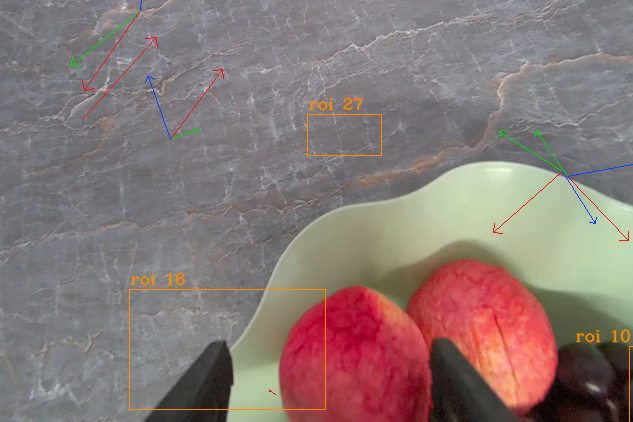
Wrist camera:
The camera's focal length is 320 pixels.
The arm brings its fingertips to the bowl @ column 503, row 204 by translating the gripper 7.5 cm right, 2.2 cm up and 4.9 cm forward.
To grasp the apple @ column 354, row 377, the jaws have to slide right.
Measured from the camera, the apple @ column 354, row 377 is 9.1 cm away.
